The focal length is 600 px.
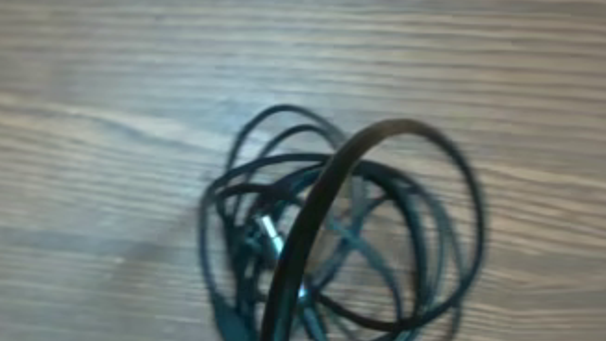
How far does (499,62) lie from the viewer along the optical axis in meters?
0.402

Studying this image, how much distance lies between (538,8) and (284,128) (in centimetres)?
19.2

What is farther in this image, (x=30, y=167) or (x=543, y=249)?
(x=543, y=249)

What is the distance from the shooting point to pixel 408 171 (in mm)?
381

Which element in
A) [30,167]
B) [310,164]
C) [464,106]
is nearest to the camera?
[30,167]

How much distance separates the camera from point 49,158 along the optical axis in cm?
33.3

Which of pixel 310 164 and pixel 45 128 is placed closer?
pixel 45 128

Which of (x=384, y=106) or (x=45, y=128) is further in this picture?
(x=384, y=106)

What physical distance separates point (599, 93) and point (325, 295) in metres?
0.232

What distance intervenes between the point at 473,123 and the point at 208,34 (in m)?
0.176

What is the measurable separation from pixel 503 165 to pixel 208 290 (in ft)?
0.670

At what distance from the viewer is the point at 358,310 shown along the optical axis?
0.366 m

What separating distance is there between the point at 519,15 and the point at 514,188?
11.4 cm

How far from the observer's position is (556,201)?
1.322 ft

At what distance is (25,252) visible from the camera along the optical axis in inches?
12.81

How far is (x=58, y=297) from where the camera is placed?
32.8cm

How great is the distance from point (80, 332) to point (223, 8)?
0.206 metres

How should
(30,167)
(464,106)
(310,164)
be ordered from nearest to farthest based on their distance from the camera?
(30,167) < (310,164) < (464,106)

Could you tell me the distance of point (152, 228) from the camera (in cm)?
34.3

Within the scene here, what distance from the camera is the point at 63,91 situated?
1.108ft

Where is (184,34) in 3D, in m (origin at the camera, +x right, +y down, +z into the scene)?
(-0.070, -0.079, 0.356)

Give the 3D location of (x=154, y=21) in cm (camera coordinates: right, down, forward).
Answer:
(-8.7, -8.6, 35.3)

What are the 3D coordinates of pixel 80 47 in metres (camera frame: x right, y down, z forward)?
(-0.127, -0.070, 0.342)
